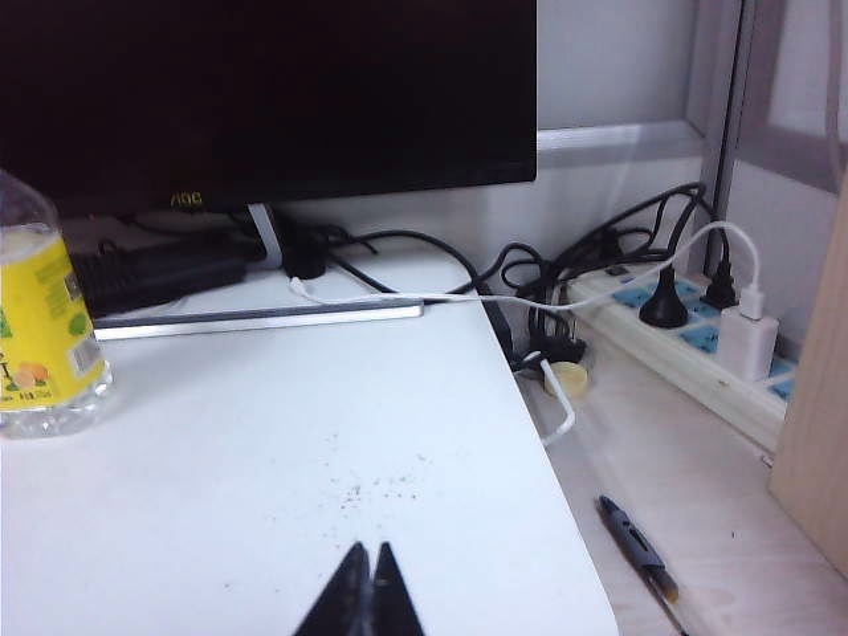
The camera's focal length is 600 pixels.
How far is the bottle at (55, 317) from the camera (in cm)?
33.7
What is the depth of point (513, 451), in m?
0.306
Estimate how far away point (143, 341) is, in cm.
45.2
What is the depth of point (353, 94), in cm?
42.8
